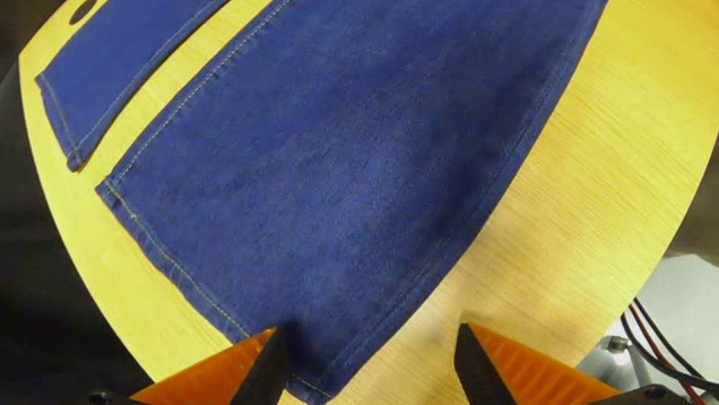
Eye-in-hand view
**Question:** distance camera point (164, 27)
(in centimeters) Write numbers in words.
**Answer:** Twenty-four centimetres.

**Question:** Depth estimate for point (280, 129), please. (in centimeters) Write numbers in words.
**Answer:** Twenty centimetres.

**Question:** How far away does the yellow wooden table at (626, 115) sit from the point where this was shot? (in centimeters) Write numbers in words.
**Answer:** Seventeen centimetres.

**Question:** Quick one: depth of point (553, 112)? (in centimeters) Write numbers in words.
**Answer:** Eighteen centimetres.

